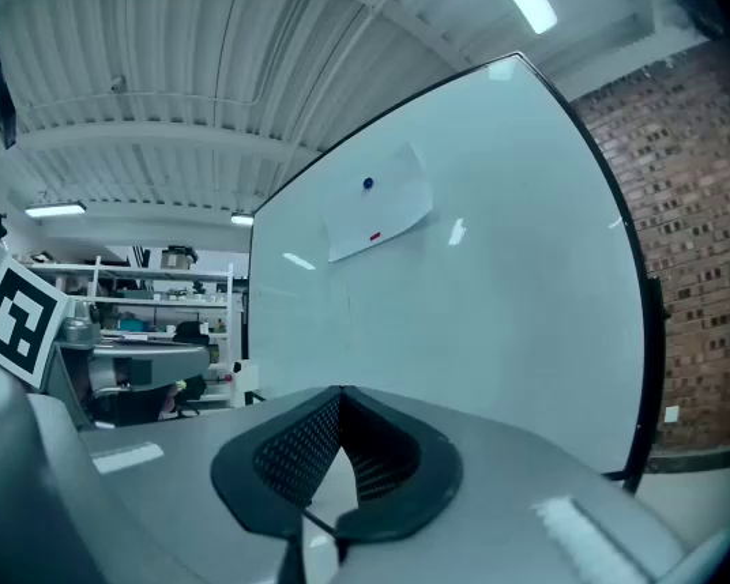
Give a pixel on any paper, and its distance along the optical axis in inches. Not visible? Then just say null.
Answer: (376, 206), 18.5in
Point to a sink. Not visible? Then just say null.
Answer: null
